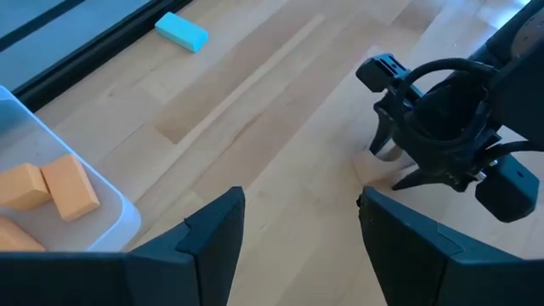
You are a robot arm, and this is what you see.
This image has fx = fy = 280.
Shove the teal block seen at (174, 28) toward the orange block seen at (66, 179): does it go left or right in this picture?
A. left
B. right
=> A
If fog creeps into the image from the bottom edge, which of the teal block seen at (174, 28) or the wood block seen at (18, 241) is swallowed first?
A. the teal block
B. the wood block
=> B
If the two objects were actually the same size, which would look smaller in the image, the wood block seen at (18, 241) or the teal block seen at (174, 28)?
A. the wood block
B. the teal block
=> B
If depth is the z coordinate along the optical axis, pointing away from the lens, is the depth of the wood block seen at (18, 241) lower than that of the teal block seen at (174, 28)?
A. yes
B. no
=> A
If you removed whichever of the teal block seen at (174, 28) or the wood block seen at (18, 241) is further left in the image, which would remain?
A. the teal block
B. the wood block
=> A
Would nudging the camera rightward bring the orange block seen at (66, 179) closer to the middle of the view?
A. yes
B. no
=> B
